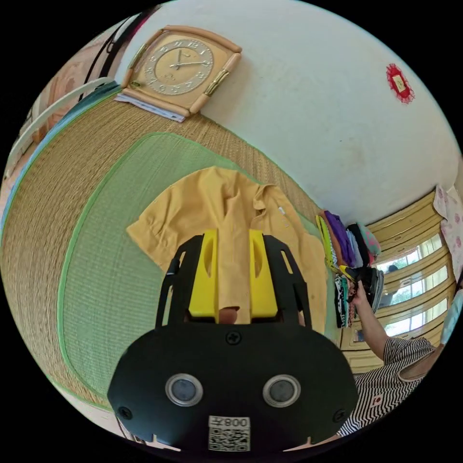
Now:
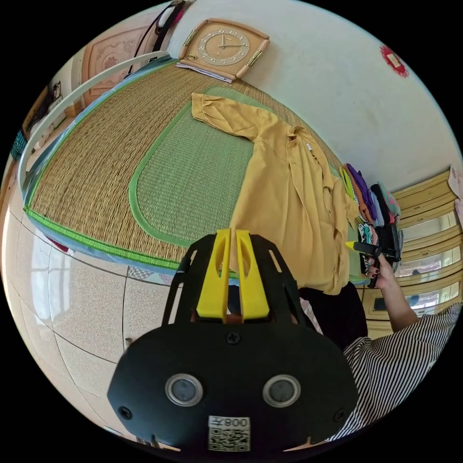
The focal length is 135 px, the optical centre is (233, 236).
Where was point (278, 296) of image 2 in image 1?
on the gripper
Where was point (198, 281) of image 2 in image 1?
on the gripper
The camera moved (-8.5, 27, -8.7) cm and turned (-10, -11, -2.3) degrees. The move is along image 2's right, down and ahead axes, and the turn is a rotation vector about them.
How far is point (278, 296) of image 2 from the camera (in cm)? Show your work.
Match in image 1: it moves with the camera, so can't triangulate
Depth ≈ 6.8 cm
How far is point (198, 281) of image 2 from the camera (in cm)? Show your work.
Match in image 1: it moves with the camera, so can't triangulate
Depth ≈ 7.6 cm
